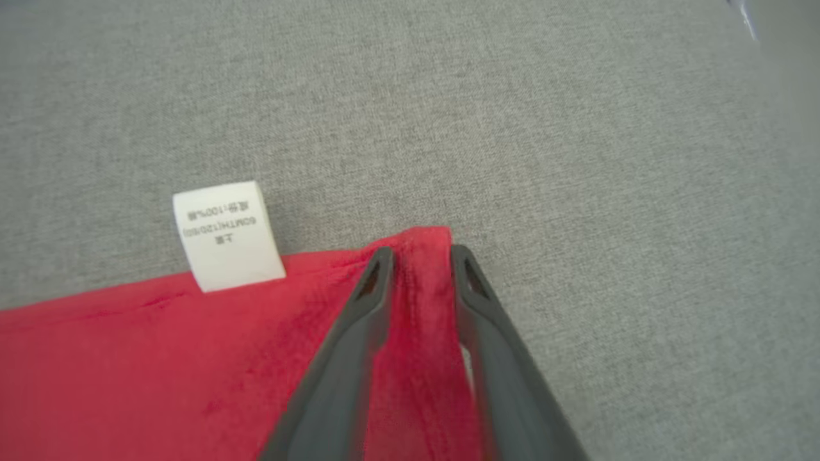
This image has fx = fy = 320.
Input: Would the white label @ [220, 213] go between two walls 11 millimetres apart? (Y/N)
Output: N
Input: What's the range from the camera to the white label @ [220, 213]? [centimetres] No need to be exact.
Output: 9 centimetres
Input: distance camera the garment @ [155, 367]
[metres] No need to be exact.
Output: 0.10 metres
